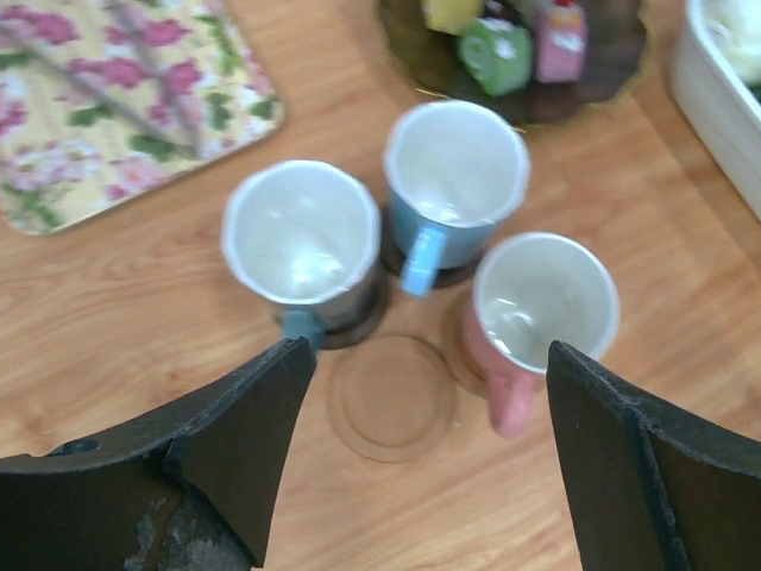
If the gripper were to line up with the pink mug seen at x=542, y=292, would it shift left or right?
Right

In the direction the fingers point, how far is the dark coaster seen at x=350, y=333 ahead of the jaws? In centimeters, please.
13.1 cm

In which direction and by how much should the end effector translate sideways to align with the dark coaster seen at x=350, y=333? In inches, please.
Left 2.2 in

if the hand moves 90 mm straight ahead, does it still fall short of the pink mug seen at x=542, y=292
Yes

